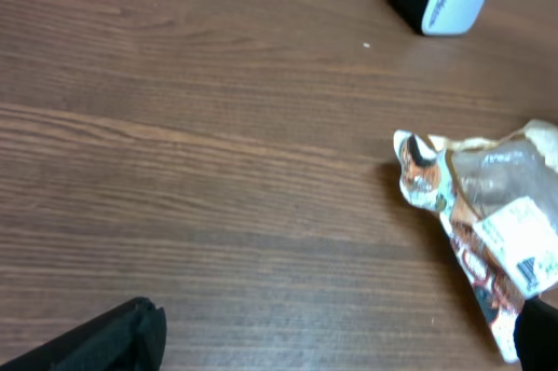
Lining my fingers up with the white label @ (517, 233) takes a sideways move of 0.110 m to the right.
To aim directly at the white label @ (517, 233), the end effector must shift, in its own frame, down.
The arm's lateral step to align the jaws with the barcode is 0.108 m to the right.
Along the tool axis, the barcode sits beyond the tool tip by 0.084 m.
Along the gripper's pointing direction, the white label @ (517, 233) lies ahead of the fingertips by 0.102 m.
